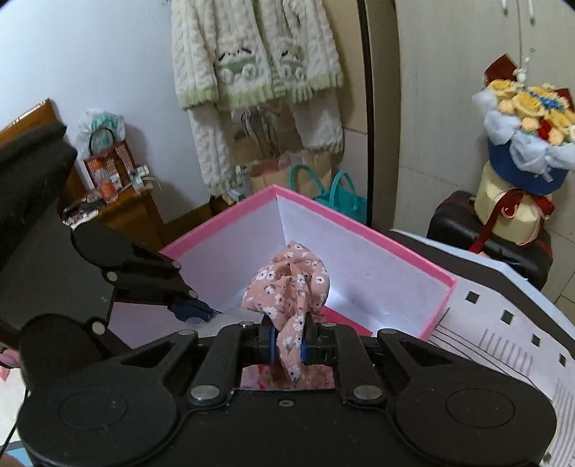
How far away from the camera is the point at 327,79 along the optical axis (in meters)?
0.82

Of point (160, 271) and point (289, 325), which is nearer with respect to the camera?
point (289, 325)

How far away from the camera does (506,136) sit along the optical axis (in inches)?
13.29

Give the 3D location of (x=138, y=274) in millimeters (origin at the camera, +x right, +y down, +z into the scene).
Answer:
(-96, 25, 157)

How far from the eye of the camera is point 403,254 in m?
0.19

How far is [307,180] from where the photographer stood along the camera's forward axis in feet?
3.46

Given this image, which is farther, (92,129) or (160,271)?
(92,129)

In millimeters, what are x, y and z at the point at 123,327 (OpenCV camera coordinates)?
(-161, 89, 223)

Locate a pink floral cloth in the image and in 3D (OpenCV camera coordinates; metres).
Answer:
[291, 286], at (0.002, 0.024, 0.125)

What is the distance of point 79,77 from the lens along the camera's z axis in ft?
2.78

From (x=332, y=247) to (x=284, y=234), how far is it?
0.279 feet

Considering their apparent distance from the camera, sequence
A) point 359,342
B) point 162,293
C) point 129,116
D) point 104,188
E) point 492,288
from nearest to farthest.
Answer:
point 359,342
point 162,293
point 492,288
point 104,188
point 129,116

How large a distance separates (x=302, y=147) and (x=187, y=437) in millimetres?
1284

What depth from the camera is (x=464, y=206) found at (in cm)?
61.7

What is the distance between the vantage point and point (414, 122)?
0.72m

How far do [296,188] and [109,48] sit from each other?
3.701ft

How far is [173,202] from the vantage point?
1472mm

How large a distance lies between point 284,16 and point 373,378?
100.0cm
